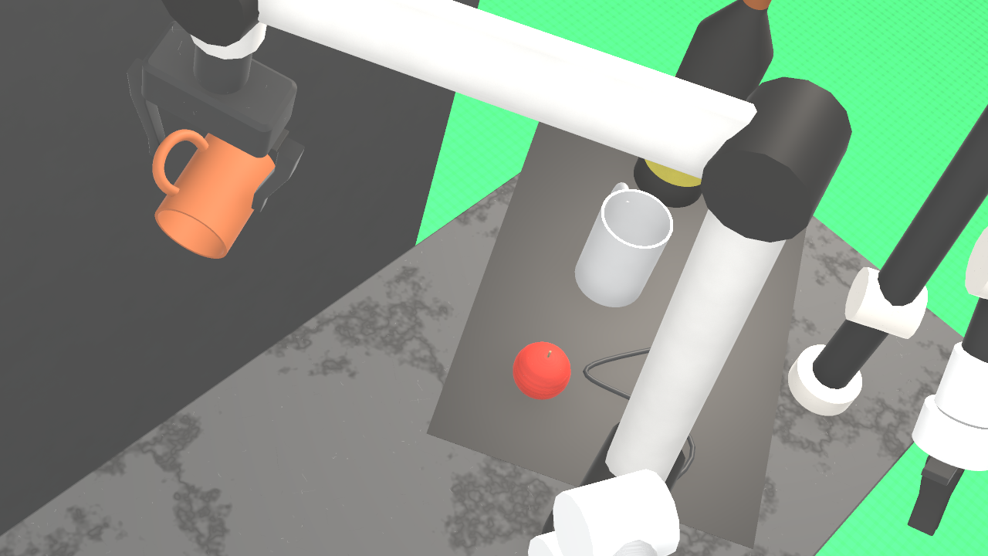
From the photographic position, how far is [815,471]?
1399 mm

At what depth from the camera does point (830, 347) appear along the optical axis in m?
1.395

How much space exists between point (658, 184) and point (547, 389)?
337mm

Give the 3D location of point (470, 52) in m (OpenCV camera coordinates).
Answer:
(-0.015, -0.145, 0.845)

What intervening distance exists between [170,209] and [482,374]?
0.393 metres

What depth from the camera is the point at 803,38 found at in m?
3.259

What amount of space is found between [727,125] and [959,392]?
1.067 feet

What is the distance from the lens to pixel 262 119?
3.314 ft

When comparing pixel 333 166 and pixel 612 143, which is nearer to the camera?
pixel 612 143

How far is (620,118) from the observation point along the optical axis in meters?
0.833

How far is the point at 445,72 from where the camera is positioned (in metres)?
0.856

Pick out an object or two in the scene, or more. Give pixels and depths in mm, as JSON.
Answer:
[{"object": "mug", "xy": [619, 261], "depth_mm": 1404}]

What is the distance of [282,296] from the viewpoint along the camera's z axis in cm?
204.6

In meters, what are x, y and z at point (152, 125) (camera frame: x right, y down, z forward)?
(-0.292, -0.130, 1.123)

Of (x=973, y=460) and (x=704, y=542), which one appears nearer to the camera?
(x=973, y=460)

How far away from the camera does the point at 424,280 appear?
4.720ft

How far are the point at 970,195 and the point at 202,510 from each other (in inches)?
30.17

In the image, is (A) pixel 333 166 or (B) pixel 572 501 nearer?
(B) pixel 572 501
